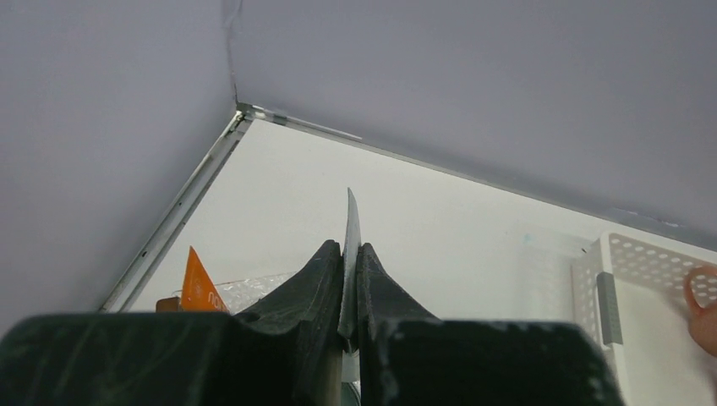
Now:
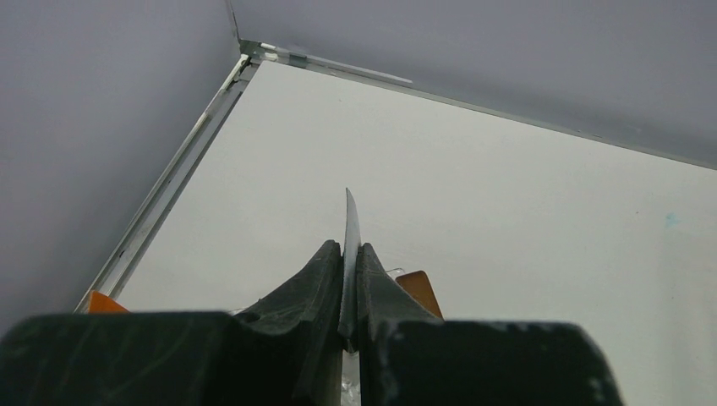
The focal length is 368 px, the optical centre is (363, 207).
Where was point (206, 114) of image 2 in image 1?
[209, 155]
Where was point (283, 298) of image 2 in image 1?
on the gripper
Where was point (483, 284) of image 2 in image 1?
[401, 276]
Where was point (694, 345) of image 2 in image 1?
[532, 315]
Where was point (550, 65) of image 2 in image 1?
[452, 133]
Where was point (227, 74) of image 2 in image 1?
[225, 125]
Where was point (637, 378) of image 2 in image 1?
hidden
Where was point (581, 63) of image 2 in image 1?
[471, 134]
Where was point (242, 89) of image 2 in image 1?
[238, 138]
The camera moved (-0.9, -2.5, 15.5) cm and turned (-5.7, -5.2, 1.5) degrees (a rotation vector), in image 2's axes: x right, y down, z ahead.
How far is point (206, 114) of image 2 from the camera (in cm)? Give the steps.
Same point in image 1: (209, 155)
Lens distortion: small
With the camera's turn undone = (209, 155) rotated by (5.7, 5.2, -1.5) degrees = (243, 123)
Parallax in x = 243 - 206 = 37 px
Pixels from centre = 243 - 363 = -120 px
Depth = (focal length * move right - pixels from centre * move ahead) / parallax = (368 * (-0.9) - (-120) * 15.5) / 37 = (-331.2 - (-1860)) / 37 = 1528.8 / 37 = 41.3 cm
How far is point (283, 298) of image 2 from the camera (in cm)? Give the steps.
Same point in image 1: it moves with the camera, so can't triangulate
Depth ≈ 8.8 cm
